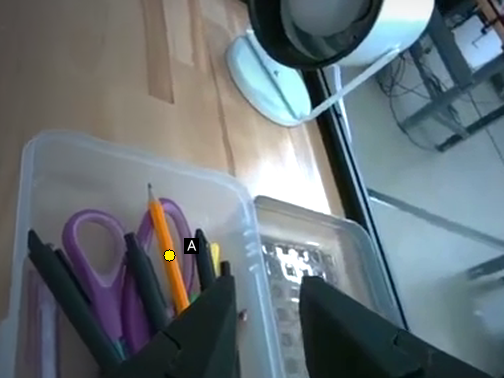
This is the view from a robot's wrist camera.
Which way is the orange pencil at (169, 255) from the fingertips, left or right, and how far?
Estimate: 4.9 cm to the left.
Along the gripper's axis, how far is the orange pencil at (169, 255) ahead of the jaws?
About 12.3 cm along the axis.
